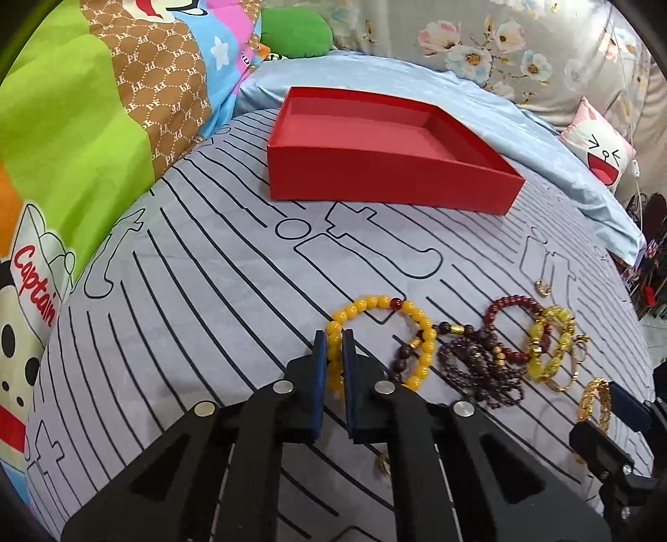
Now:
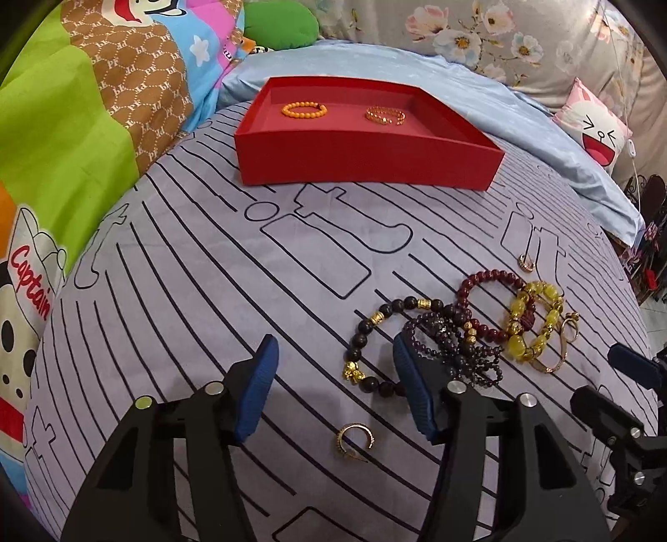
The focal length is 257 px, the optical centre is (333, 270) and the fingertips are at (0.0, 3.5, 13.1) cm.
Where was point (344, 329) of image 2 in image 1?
[383, 355]
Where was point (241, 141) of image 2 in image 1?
[273, 154]
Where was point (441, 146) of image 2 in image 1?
[466, 171]
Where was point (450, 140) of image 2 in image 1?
[475, 166]
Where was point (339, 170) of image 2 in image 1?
[369, 190]
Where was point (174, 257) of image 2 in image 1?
[200, 272]
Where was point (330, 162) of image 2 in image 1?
[360, 181]
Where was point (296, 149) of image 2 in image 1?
[330, 167]
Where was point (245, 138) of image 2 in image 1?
[277, 151]
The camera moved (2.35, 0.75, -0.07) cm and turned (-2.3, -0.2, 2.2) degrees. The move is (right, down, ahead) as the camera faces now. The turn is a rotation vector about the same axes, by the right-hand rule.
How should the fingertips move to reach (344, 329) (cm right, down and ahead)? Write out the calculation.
Match in image 1: (383, 355)
Lens distortion: too large to triangulate
Depth ≈ 13.4 cm
Right of the camera = (x − centre x) × depth / focal length = (344 − 333) × 13.4 / 257 = 0.6 cm
Down from the camera = (y − centre y) × depth / focal length = (329 − 270) × 13.4 / 257 = 3.1 cm
From the fingertips = (right, down, depth) − fingertips = (0.6, 3.1, 13.4) − (0.0, 3.5, 13.1) = (0.6, -0.4, 0.3) cm
Would the fingertips close on that exact spot? yes
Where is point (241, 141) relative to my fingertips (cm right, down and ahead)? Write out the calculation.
Match in image 1: (273, 154)
Lens distortion: too large to triangulate
Depth ≈ 16.5 cm
Right of the camera ≈ -6.8 cm
Down from the camera ≈ -9.6 cm
From the fingertips = (right, down, depth) − fingertips = (-6.8, -9.6, 16.5) − (0.0, 3.5, 13.1) = (-6.8, -13.1, 3.4) cm
Would the fingertips close on that exact spot? no
